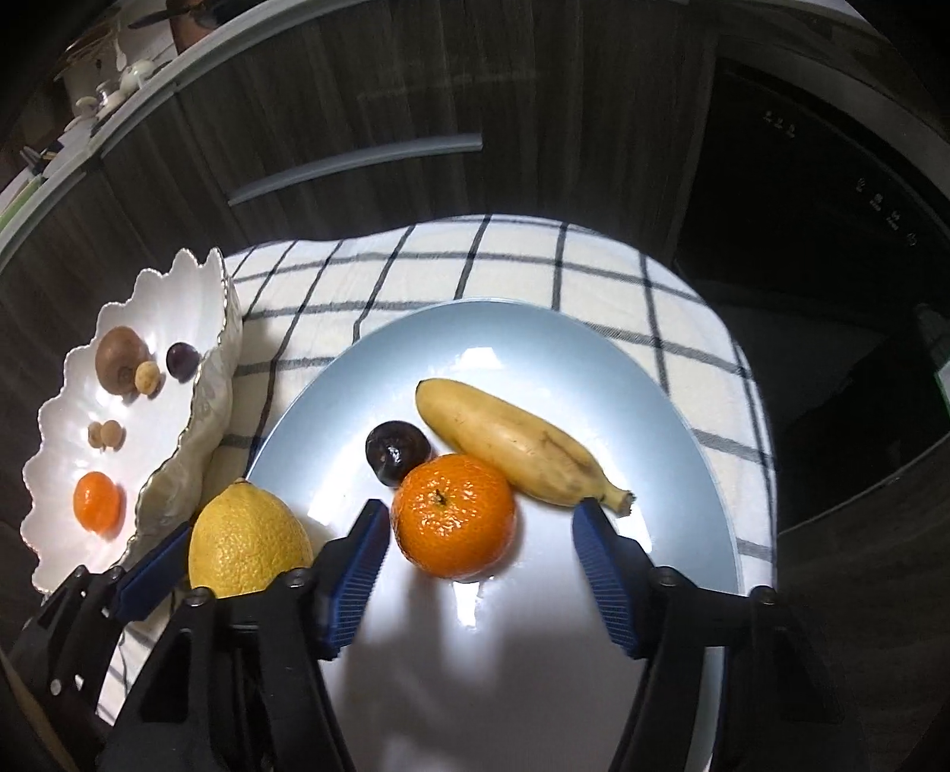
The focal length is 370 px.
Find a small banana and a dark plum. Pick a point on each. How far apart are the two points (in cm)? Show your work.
Small banana: at (539, 459), depth ≈ 13.9 cm
Dark plum: at (397, 446), depth ≈ 15.1 cm
Difference in the image plane ≈ 5.8 cm
Depth difference = 15.1 - 13.9 = 1.2 cm
Total distance = sqrt(difference in the image plane^2 + depth difference^2) = sqrt(5.8^2 + 1.2^2) = 5.9 cm
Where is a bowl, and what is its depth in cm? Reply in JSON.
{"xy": [173, 427], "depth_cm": 19.5}
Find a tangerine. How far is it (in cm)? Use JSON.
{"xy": [453, 508], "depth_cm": 12.1}
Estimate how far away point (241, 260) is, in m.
0.302
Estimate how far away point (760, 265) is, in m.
0.461
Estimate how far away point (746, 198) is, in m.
0.374
